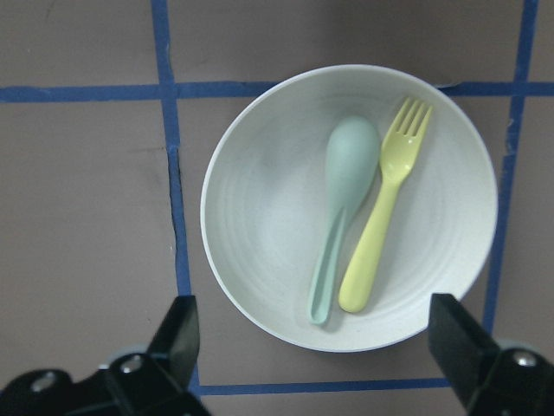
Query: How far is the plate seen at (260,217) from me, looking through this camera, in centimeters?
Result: about 29.2 centimeters
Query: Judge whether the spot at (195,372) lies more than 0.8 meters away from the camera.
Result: no
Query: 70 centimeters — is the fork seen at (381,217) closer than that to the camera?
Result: yes
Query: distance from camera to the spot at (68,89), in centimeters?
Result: about 26.5 centimeters
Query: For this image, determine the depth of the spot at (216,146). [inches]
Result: about 11.0 inches
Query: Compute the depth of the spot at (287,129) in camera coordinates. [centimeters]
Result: about 28.0 centimeters
